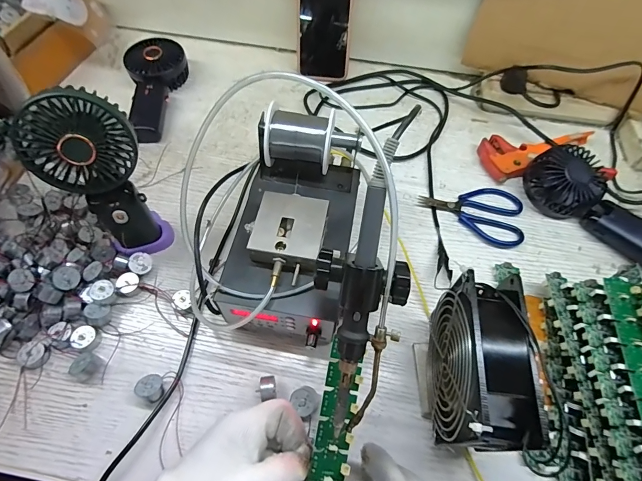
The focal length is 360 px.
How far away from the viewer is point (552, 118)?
1.778 ft

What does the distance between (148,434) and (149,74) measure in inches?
18.38

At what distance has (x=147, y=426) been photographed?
32.5 centimetres

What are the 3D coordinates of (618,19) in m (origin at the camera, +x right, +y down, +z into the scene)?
(0.360, -0.268, 0.441)

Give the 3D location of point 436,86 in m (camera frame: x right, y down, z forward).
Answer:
(0.181, -0.243, 0.573)

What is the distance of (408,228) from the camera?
17.51 inches

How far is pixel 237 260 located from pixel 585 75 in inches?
20.38

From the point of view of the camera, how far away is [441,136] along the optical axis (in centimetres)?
52.4

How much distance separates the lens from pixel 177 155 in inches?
19.39

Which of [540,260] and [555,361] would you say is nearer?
[555,361]

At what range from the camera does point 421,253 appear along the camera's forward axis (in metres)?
0.426

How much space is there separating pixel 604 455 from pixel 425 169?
346 millimetres

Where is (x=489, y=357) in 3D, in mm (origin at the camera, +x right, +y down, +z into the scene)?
(113, 78, 244)

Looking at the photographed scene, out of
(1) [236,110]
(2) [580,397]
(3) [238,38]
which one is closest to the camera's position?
(2) [580,397]

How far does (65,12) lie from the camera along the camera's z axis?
1.637 ft

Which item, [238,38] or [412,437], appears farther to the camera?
[238,38]

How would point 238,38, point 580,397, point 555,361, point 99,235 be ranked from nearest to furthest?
point 580,397
point 555,361
point 99,235
point 238,38

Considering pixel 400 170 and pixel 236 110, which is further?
pixel 236 110

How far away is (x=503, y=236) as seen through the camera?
43.9cm

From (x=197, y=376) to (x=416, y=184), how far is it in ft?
1.124

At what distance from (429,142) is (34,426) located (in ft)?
1.761

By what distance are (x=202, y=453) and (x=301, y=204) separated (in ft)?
0.709

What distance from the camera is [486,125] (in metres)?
0.535
